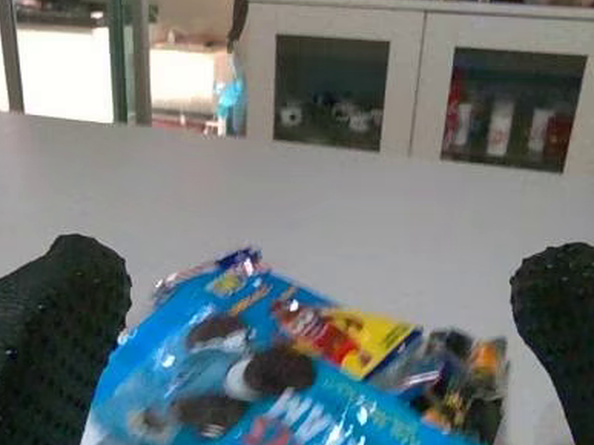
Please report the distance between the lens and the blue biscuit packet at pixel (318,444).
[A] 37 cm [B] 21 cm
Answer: B
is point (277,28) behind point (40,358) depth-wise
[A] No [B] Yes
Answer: B
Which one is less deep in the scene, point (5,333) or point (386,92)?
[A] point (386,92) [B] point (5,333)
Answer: B
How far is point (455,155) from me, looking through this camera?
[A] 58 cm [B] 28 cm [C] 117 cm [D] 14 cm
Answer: C
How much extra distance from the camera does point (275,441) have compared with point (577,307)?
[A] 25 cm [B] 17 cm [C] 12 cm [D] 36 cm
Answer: C
